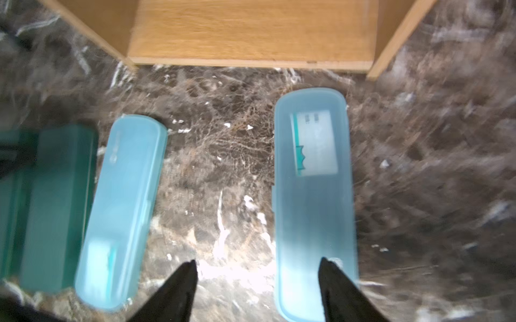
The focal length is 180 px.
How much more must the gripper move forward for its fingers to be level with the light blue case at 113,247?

86 mm

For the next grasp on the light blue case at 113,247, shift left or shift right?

left

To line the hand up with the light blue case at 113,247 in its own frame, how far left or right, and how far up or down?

169 mm to the left and 91 mm down

